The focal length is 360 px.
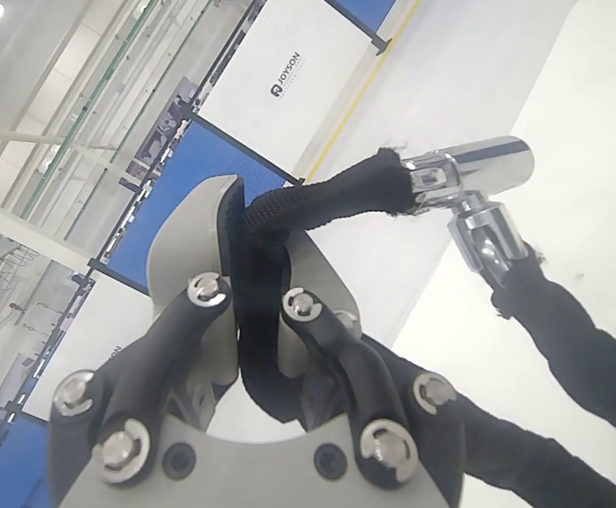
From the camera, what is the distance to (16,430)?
2.74 meters

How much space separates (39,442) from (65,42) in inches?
173.12

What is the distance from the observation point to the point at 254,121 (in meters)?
2.79

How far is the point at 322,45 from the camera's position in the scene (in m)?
2.79

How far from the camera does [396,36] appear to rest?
292.6 centimetres

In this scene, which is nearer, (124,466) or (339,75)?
(124,466)

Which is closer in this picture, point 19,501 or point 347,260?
point 347,260

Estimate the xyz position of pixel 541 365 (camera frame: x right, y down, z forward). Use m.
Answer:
(0.224, 0.107, 0.377)

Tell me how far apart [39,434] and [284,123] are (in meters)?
3.33

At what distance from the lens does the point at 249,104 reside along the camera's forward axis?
9.002 feet

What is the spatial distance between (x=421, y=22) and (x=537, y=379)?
3.04 m

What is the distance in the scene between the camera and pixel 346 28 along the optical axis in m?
2.81

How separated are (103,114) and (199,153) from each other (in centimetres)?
294.4

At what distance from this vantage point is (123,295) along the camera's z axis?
2818mm

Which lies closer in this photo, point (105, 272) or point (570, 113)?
point (570, 113)

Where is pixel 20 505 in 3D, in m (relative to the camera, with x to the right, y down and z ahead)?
(-2.471, 2.213, 2.865)

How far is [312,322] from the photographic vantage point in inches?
3.56

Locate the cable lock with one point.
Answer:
(603,365)
